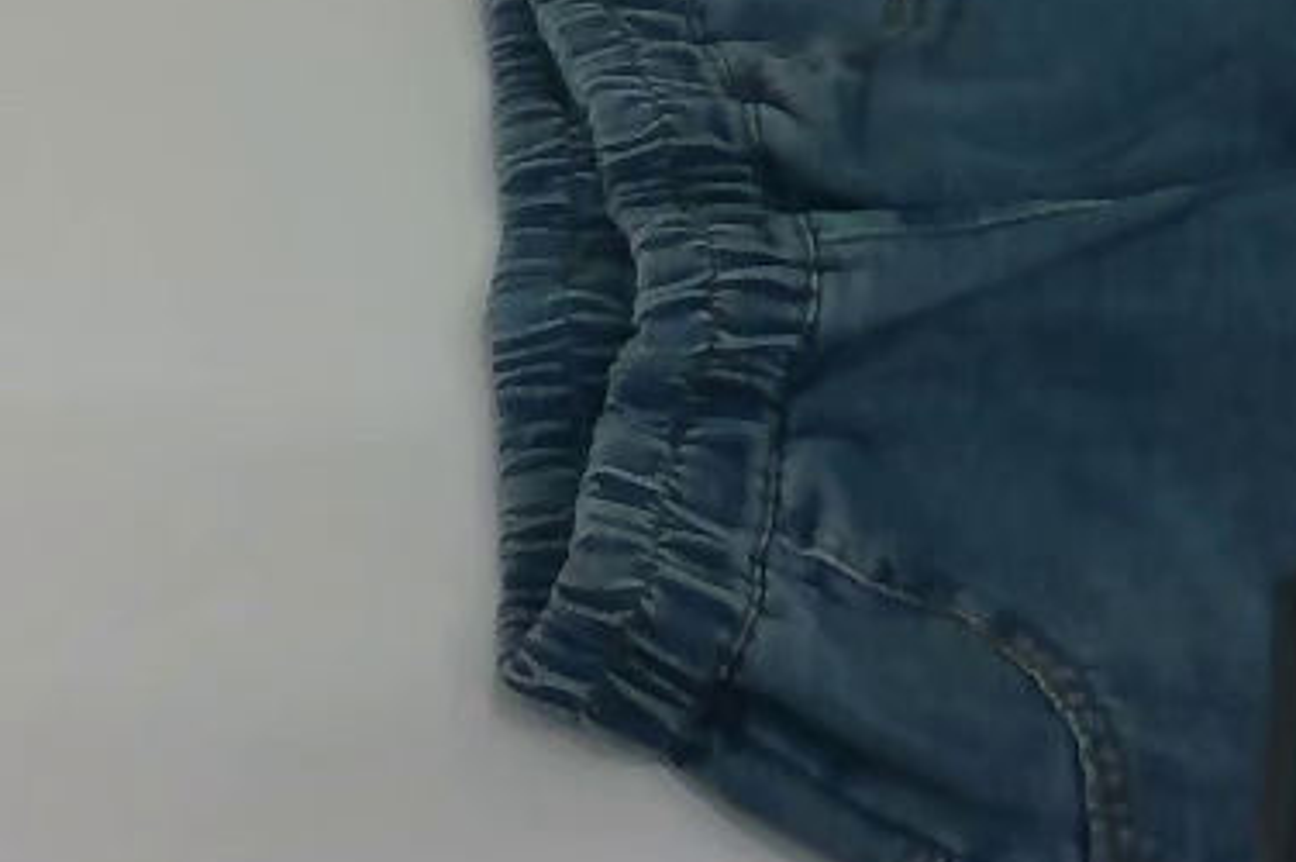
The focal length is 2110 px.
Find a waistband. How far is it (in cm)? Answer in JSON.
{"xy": [653, 294], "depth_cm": 47.4}
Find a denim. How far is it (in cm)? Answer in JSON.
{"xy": [1097, 198], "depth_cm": 53.5}
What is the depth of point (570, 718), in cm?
44.4
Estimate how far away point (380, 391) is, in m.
0.483
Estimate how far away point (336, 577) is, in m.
0.455
